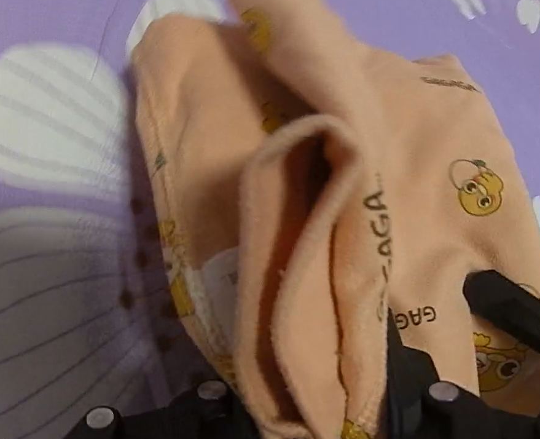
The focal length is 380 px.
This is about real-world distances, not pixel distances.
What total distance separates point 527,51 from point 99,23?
643 mm

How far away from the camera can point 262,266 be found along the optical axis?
0.079 m

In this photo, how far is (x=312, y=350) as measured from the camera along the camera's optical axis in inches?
2.95

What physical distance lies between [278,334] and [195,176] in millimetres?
50

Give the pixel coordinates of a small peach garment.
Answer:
(430,168)

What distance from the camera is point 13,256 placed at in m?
0.099

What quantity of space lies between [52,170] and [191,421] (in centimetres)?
9.3

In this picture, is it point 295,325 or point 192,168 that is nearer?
point 295,325

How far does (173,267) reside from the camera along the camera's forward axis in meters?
0.099

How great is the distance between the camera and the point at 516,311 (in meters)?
0.129

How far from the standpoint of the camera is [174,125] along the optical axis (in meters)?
0.108

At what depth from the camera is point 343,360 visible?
7.8 centimetres

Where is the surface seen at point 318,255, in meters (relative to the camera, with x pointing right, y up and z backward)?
(0.010, -0.007, -0.078)

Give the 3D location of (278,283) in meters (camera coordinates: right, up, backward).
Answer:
(0.002, -0.014, -0.080)

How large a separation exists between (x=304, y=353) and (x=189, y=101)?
8.0 centimetres

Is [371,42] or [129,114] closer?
[129,114]

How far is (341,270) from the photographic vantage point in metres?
0.080

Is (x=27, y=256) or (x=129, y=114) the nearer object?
(x=27, y=256)
